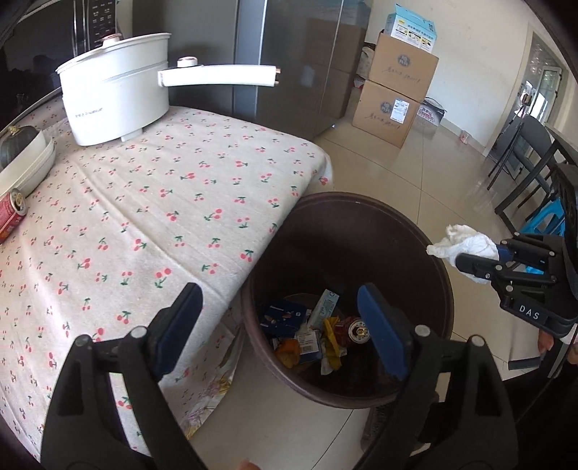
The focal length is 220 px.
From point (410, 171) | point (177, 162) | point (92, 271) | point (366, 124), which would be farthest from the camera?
point (366, 124)

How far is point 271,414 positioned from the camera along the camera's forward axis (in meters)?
0.317

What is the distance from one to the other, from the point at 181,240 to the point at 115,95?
10.93 inches

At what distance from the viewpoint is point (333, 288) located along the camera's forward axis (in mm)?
448

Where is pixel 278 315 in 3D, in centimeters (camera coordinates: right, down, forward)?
(-0.2, 16.1, 39.4)

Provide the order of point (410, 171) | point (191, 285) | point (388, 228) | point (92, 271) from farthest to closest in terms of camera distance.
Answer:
point (410, 171)
point (388, 228)
point (92, 271)
point (191, 285)

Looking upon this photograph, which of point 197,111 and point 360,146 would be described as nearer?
point 197,111

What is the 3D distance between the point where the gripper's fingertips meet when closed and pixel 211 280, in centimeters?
5.7

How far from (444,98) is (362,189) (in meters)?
2.410

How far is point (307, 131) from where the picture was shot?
0.767 m

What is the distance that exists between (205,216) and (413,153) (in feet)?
4.280

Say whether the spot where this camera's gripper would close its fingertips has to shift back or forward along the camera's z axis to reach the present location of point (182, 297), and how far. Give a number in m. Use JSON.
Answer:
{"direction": "back", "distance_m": 0.041}

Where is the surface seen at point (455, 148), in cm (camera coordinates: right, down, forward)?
(161.4, -73.5, 146.6)

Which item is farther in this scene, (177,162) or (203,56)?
(203,56)

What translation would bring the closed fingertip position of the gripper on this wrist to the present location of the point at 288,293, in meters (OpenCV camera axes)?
(0.021, 0.104, 0.332)

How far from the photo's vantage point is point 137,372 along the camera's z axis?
4.7cm

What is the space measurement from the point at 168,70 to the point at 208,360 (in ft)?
1.387

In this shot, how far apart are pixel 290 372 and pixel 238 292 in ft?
0.268

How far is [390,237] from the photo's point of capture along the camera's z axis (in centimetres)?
30.0

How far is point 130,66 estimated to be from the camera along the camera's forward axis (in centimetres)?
21.1

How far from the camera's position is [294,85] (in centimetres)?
51.8

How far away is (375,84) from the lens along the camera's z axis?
3.033ft

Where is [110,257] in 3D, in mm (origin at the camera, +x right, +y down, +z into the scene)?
(-151, 26, 156)

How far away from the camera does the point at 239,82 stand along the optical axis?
0.308 metres

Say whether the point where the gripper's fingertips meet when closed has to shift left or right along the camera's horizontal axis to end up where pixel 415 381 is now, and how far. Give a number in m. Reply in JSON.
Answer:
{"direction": "right", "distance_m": 0.040}

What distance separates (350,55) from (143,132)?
951 mm

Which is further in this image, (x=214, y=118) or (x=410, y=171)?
(x=410, y=171)
